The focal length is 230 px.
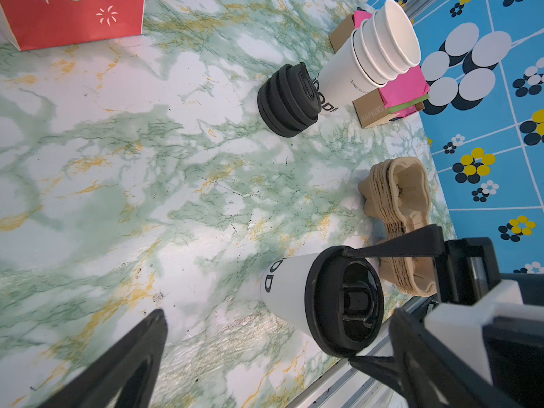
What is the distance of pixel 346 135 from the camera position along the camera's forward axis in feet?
1.451

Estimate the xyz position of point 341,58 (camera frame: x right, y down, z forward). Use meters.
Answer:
(0.103, -0.202, 0.324)

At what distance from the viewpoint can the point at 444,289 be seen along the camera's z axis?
0.189 metres

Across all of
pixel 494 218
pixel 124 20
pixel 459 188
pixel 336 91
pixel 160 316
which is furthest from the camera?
pixel 459 188

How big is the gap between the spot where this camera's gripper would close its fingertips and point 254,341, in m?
0.206

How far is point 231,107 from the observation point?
0.310 meters

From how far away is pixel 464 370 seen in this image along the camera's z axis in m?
0.066

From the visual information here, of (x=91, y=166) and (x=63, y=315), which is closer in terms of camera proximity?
(x=63, y=315)

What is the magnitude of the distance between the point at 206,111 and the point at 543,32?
78.2 cm

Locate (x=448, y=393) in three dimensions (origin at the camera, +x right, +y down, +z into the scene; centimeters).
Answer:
(5.0, 5.0, 6.7)

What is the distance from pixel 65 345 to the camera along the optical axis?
0.628 ft

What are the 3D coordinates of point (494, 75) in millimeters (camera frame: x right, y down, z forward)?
(582, -312, 563)

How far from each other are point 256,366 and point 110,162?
257mm

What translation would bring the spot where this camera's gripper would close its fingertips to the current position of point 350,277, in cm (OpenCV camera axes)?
(6.8, 1.5, 10.7)

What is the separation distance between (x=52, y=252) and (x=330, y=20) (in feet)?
1.966

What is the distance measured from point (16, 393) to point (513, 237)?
2.969 ft

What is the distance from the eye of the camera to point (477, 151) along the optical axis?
616 millimetres

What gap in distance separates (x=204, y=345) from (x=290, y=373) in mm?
119

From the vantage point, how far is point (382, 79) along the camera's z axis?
311 millimetres

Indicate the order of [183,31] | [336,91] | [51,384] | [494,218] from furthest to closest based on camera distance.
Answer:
1. [494,218]
2. [336,91]
3. [183,31]
4. [51,384]

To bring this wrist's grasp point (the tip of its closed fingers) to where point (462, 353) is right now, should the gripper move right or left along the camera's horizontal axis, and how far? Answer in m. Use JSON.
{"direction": "right", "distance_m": 0.072}

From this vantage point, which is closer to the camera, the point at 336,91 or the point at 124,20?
the point at 124,20

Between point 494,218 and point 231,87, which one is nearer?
point 231,87

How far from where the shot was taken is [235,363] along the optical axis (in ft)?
0.851

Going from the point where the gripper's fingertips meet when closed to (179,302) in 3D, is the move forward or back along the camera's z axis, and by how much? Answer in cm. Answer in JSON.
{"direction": "forward", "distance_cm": 14.2}

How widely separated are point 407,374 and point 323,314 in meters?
0.106

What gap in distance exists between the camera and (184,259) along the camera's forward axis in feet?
0.812
